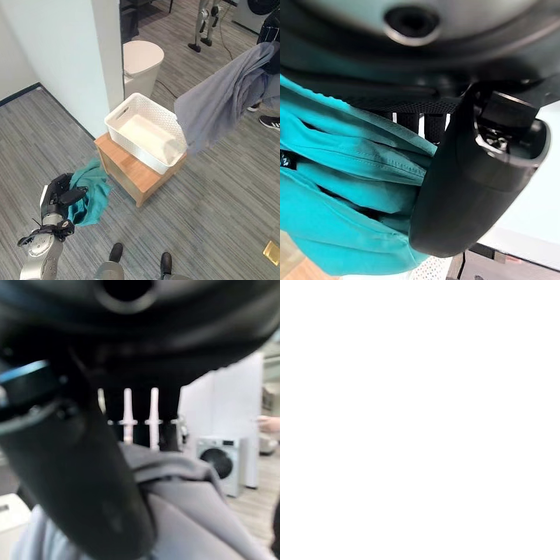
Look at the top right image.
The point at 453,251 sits 0.095 m from the camera.
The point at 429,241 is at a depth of 0.094 m.
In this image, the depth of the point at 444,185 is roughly 0.074 m.
